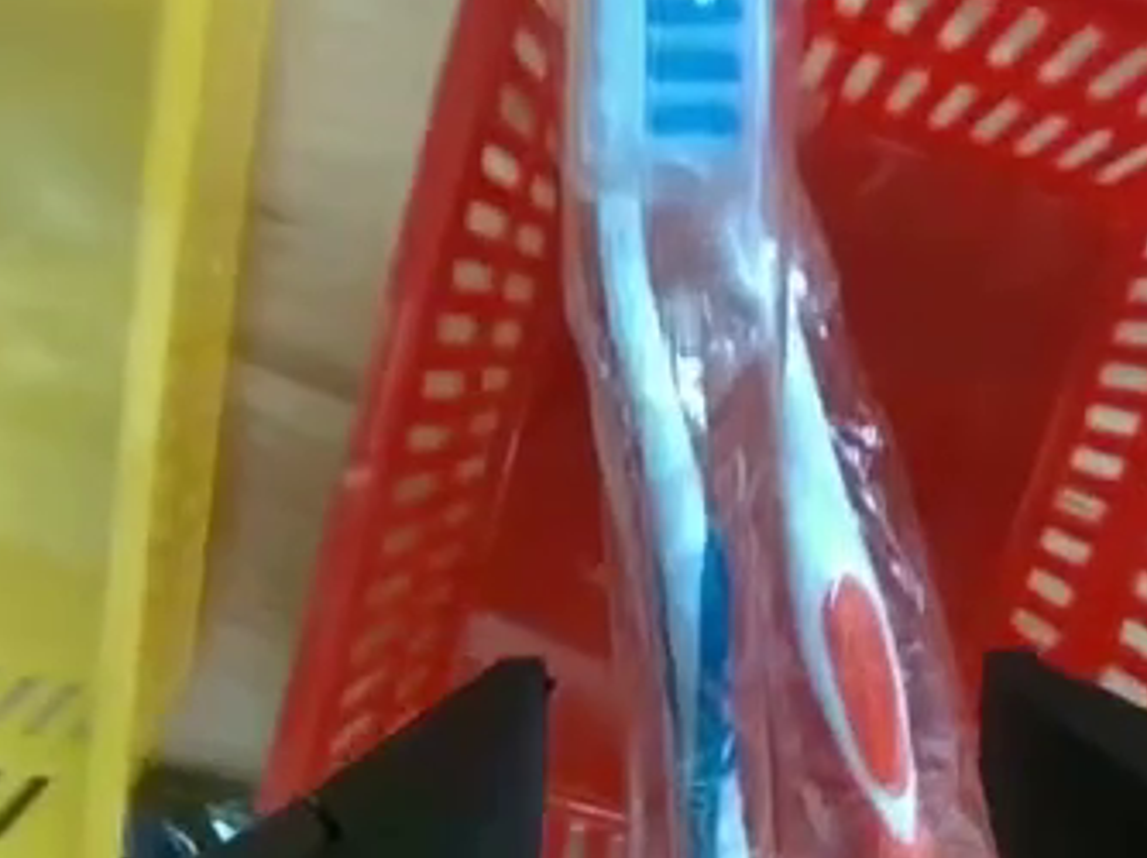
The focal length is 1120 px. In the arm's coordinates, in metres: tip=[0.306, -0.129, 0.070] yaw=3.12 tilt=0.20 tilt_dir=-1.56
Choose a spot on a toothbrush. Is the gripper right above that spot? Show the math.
Toothbrush: at (695, 32)
Going straight down, the gripper lands at: (762, 624)
Offset right in the image ≈ -0.008 m
Offset up in the image ≈ 0.068 m
Image right, in the arm's axes = (cos(yaw), sin(yaw)) = (cos(3.12), sin(3.12)) = (-1.000, 0.022)
Image up, in the arm's axes = (-sin(yaw), cos(yaw)) = (-0.022, -1.000)
Move = offset right · image right + offset up · image up = -0.008 · (-1.000, 0.022) + 0.068 · (-0.022, -1.000) = (0.007, -0.068) m
Goal = tip + move = (0.306, -0.129) + (0.007, -0.068) = (0.313, -0.197) m
Length of the move = √(0.007² + (-0.068)²) = 0.068 m
Lined up (within 0.02 m)? 0.068 ≥ 0.02, so no
